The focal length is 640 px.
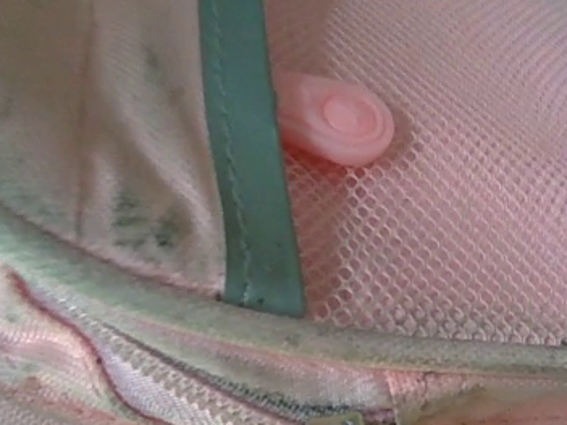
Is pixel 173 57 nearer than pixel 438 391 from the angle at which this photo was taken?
No

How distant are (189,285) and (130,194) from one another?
0.60 inches

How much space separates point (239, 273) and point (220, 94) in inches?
1.20

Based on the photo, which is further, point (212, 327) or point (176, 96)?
point (176, 96)

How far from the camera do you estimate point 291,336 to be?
0.250ft

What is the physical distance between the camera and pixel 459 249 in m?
0.09

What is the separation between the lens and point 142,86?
9.8 centimetres

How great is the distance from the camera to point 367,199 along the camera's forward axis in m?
0.10

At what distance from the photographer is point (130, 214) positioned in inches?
3.26

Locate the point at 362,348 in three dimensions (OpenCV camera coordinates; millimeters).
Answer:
(10, 17, 77)

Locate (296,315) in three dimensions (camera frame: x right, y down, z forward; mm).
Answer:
(2, 13, 79)

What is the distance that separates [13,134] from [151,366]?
34mm

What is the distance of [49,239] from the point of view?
0.08 meters

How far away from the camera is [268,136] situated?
9.4 centimetres

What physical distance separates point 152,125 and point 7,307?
3.2 cm

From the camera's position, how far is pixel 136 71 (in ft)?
0.33

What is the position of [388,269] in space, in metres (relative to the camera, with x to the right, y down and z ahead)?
(0.015, 0.008, 0.090)

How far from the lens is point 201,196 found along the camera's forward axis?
0.09m

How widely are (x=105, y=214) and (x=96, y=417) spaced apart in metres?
0.03

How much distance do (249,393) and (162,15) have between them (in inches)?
2.44

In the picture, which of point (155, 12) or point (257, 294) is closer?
point (257, 294)
